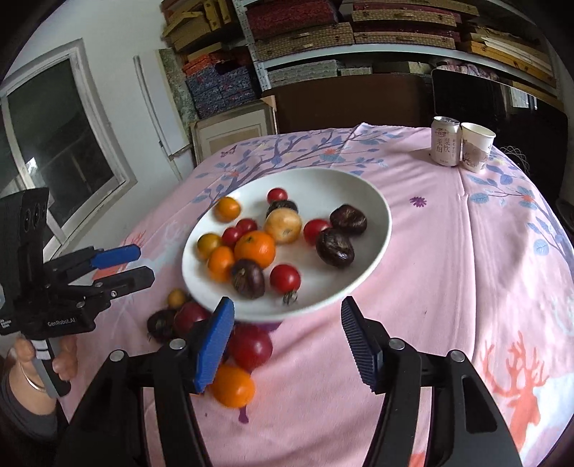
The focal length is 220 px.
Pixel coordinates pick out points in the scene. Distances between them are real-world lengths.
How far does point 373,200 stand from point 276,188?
5.50 inches

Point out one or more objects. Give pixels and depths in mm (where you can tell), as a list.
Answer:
- drink can (445, 141): 298 mm
- paper cup (476, 146)

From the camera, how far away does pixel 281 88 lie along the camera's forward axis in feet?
3.390

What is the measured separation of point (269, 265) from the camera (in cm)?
25.3

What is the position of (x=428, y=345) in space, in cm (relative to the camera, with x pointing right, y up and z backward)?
(11.8, -8.5, -14.6)

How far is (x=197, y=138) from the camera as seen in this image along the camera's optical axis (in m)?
1.339

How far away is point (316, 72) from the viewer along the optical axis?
937mm

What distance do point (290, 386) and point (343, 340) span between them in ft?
0.199

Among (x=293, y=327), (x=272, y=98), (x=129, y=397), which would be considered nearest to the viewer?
(x=129, y=397)

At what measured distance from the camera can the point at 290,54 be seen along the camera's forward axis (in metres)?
0.869

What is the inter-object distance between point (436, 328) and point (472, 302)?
0.168 feet

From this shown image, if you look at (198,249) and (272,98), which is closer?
(198,249)

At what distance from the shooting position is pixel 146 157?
112.8cm

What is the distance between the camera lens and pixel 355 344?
0.093m

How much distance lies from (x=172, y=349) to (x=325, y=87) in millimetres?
1260

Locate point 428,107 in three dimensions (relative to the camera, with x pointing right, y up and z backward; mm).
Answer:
(698, 685, -776)

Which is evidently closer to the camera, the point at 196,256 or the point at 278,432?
the point at 278,432

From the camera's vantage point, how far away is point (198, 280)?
0.792 feet
